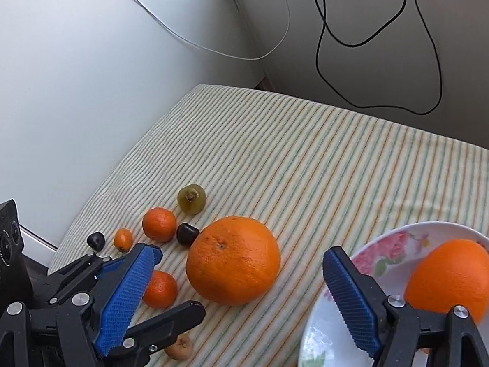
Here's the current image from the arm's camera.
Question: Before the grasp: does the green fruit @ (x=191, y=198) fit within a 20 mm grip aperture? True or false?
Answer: false

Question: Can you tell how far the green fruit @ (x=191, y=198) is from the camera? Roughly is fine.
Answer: 262 mm

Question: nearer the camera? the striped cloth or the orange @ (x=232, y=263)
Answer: the orange

